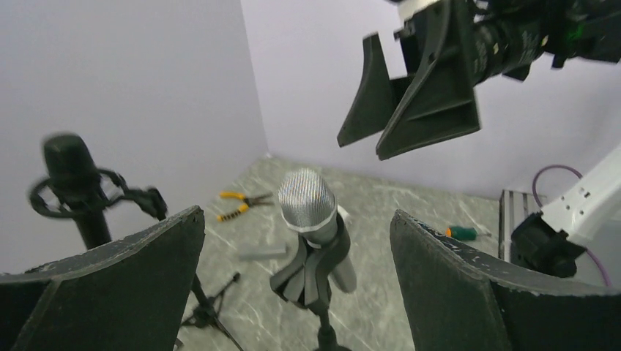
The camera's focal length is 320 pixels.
The lateral shift required before the jaws line up with the grey microphone is 3 mm to the right.
Projected onto the approach axis, the distance from the fingertips to the grey microphone comes to 64 mm.
